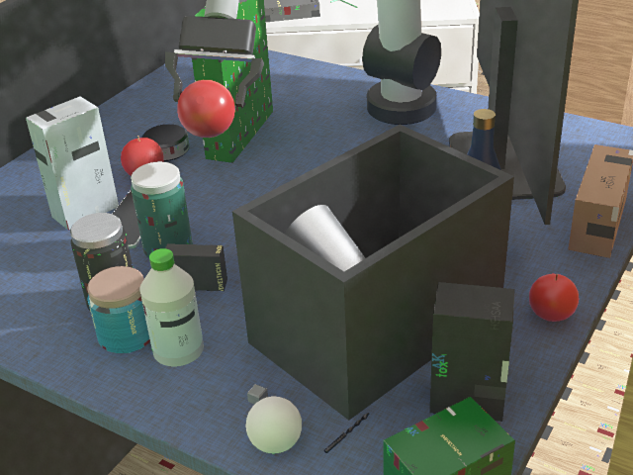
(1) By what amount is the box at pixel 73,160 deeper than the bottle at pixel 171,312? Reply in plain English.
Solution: 0.277 m behind.
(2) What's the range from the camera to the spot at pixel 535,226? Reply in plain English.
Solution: The depth is 1.439 m.
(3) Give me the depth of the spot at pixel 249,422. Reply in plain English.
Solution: The camera is 1.064 m from the spot at pixel 249,422.
